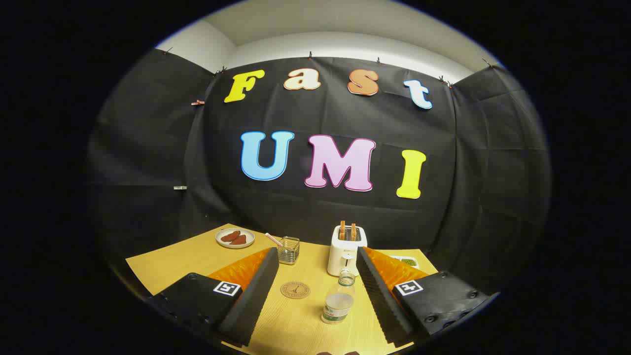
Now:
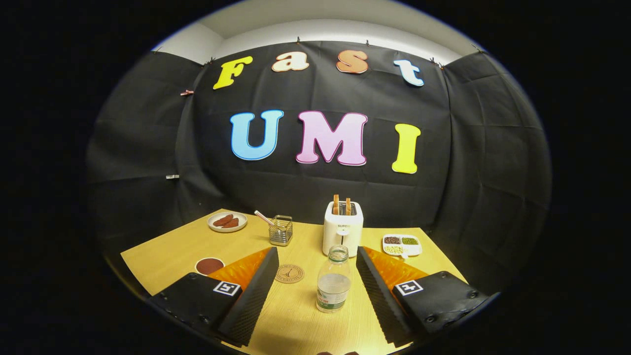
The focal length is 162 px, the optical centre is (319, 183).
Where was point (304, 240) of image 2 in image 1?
[311, 260]
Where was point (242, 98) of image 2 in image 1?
[253, 115]
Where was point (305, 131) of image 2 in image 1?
[314, 156]
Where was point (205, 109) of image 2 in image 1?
[216, 122]
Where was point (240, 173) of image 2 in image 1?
[249, 192]
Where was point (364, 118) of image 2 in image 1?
[372, 144]
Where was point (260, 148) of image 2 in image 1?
[270, 169]
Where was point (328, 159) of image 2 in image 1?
[336, 185]
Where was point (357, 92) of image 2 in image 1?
[366, 116]
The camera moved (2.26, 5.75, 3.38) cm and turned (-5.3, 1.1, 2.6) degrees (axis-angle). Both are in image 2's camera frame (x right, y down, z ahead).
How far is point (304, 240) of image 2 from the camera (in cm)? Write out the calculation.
Match in image 1: (311, 260)
Lens distortion: too large to triangulate
Estimated depth ≈ 59.5 cm
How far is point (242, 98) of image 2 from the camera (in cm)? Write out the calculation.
Match in image 1: (253, 115)
Lens distortion: too large to triangulate
Estimated depth ≈ 75.4 cm
